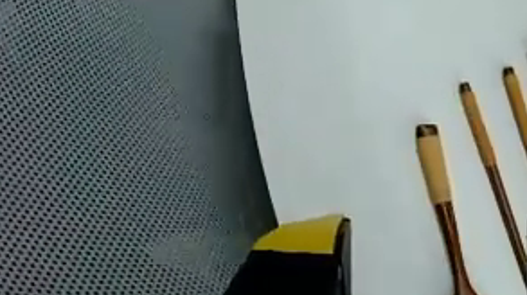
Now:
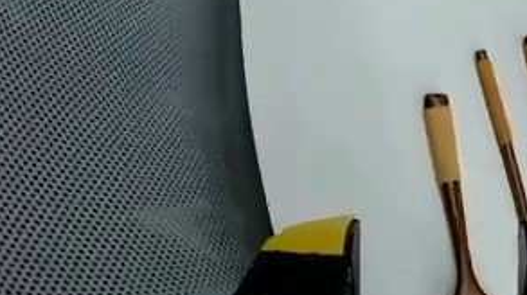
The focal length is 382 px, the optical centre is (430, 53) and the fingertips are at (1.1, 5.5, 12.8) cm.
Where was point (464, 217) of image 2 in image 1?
[458, 233]
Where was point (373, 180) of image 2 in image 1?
[372, 204]
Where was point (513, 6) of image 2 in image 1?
[490, 36]
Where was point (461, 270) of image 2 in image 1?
[457, 280]
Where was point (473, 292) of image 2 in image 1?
out of view
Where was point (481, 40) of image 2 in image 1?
[463, 72]
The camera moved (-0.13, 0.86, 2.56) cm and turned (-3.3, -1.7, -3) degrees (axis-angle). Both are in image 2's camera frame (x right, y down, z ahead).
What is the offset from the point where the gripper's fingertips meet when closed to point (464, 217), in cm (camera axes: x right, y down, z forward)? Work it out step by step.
Match in image 1: (458, 233)
Lens distortion: too large to triangulate
Depth by eye ≈ 20.3 cm
Right of the camera ≈ 2.0 cm
Down from the camera ≈ 9.3 cm
From the fingertips = (right, down, depth) - fingertips = (2.0, 9.3, 20.3) - (1.1, 5.5, 12.8) = (0.9, 3.8, 7.5) cm
Between the fingers? no
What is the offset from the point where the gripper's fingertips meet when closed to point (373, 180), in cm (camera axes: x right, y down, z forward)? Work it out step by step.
Match in image 1: (372, 204)
Lens distortion: small
Without the rotation = (372, 204) rotated by (3.3, 1.7, 3) degrees = (378, 176)
Shift in x = 378 - 373 = 5 px, too small to triangulate
Depth by eye ≈ 21.4 cm
Right of the camera ≈ -3.4 cm
Down from the camera ≈ 7.5 cm
From the fingertips = (right, down, depth) - fingertips = (-3.4, 7.5, 21.4) - (1.1, 5.5, 12.8) = (-4.5, 2.0, 8.6) cm
Between the fingers? no
